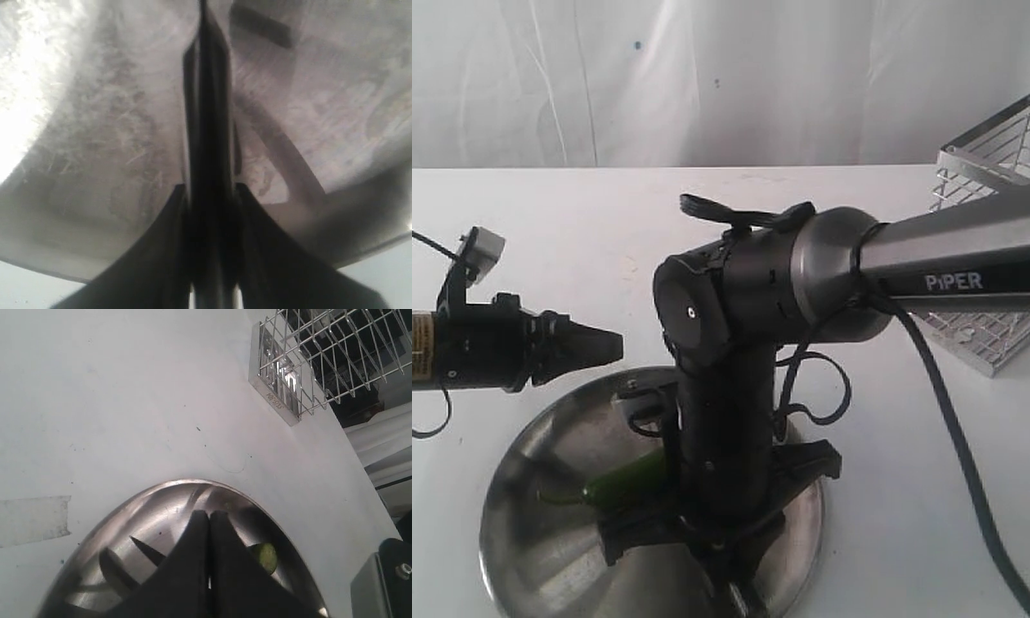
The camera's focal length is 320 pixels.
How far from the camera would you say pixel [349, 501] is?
0.50 m.
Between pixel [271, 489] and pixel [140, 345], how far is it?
0.19 m.
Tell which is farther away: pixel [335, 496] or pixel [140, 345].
Pixel [335, 496].
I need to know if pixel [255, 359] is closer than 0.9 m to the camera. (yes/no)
Yes.
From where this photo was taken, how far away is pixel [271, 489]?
0.32 m.
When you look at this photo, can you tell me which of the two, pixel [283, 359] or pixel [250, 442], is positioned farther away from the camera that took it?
Pixel [283, 359].
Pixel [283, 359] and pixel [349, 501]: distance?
0.25 m.
